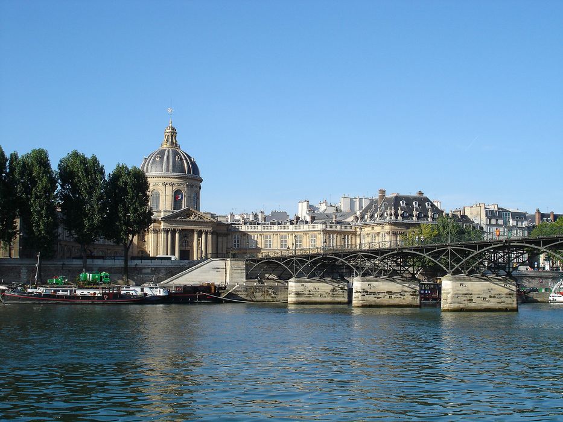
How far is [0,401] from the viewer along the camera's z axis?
25.4m

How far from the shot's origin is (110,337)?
4375 centimetres

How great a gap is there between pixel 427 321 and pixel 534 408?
3210 centimetres

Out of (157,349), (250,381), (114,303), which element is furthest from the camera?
(114,303)

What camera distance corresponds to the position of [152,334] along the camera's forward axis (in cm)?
4534

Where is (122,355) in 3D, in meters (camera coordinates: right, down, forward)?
(-7.25, 6.60, 36.12)

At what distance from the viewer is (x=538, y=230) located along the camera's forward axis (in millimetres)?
60250

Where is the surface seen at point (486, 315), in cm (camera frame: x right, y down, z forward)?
(1567, 800, 6044)

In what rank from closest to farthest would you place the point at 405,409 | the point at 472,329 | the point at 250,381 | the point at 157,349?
the point at 405,409
the point at 250,381
the point at 157,349
the point at 472,329

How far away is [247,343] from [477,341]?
1239 cm

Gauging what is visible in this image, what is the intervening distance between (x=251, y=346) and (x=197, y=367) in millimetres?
7802

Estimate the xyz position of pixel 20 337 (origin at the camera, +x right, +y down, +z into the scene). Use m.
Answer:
(-14.04, 6.84, 42.62)

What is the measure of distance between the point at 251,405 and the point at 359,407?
3402 mm

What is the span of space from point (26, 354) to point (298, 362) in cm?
1251

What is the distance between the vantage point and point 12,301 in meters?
74.7

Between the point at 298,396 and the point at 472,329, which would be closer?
the point at 298,396

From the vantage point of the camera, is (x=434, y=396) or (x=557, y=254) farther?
(x=557, y=254)

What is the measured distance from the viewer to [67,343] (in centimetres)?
4062

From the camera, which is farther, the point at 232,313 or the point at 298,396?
the point at 232,313

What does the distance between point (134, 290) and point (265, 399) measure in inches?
2192

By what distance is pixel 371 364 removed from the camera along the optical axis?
34.1m

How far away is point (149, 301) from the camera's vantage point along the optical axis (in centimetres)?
7869

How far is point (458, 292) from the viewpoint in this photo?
2552 inches
